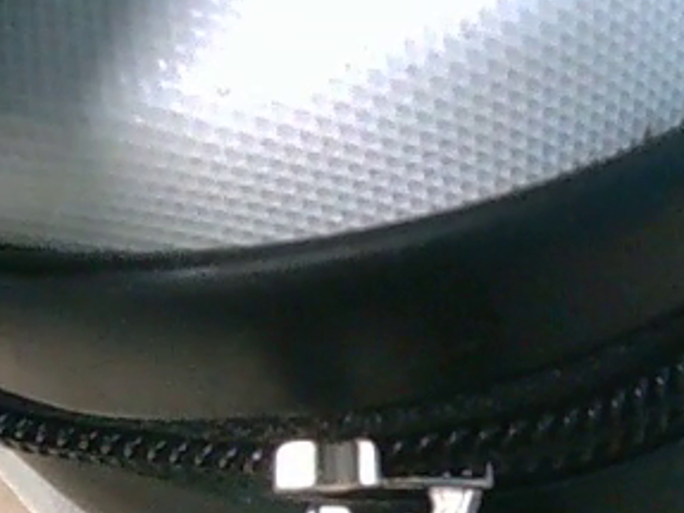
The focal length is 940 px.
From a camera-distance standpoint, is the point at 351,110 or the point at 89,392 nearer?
the point at 351,110

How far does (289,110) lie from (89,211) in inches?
0.67

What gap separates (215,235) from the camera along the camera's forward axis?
68mm

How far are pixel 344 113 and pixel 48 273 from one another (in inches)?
1.04

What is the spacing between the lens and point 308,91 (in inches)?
2.53

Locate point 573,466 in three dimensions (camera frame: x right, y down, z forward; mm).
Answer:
(21, 19, 81)

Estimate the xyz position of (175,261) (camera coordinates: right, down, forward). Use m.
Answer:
(-0.012, 0.000, 0.070)

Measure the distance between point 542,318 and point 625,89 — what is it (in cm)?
1.9

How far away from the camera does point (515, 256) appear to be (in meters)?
0.069

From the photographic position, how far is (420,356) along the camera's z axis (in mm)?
74

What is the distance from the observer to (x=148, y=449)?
8.7 cm

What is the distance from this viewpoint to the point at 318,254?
67 millimetres

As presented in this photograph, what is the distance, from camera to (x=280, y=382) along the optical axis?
76mm

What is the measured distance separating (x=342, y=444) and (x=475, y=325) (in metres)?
0.017

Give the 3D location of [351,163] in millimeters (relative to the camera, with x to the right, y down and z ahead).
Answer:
(1, -6, 66)

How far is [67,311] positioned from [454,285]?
0.030 meters

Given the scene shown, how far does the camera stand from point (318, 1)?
0.214 feet

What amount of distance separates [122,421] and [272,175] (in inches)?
1.32

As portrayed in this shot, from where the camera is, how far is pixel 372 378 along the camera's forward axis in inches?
2.98
